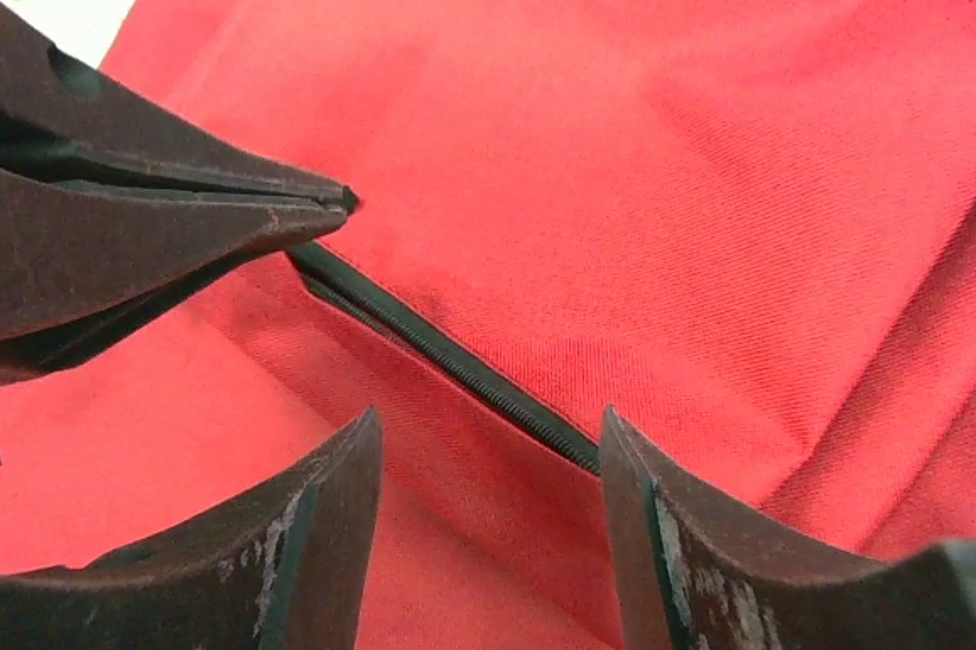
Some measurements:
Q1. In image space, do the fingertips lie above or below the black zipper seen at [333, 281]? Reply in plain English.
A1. The fingertips appear below the black zipper seen at [333, 281] in the camera image.

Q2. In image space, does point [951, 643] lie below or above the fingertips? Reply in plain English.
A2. In the 2D image, point [951, 643] is below the fingertips.

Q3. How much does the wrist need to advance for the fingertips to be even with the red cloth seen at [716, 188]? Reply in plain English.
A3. Along where the gripper points, the separation between its tips and the red cloth seen at [716, 188] is 6.8 centimetres.

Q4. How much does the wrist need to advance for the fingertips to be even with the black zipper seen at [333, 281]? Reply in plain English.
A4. Along where the gripper points, the separation between its tips and the black zipper seen at [333, 281] is 6.2 centimetres.

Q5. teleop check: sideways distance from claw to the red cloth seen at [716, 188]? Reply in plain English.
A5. Taken left-right from the claw, the red cloth seen at [716, 188] is located 6.1 centimetres to the right.

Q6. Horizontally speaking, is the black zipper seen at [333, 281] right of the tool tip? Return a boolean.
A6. False

